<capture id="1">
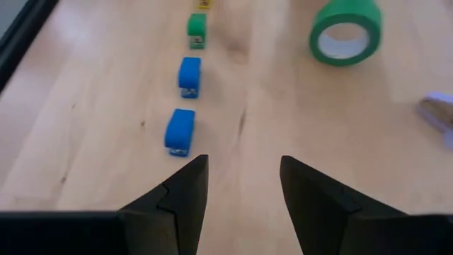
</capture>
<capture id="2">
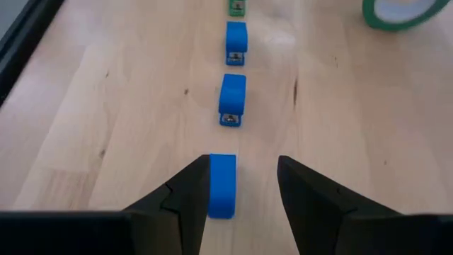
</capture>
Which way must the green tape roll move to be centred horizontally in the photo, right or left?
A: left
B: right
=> A
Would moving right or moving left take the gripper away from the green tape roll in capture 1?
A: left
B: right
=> A
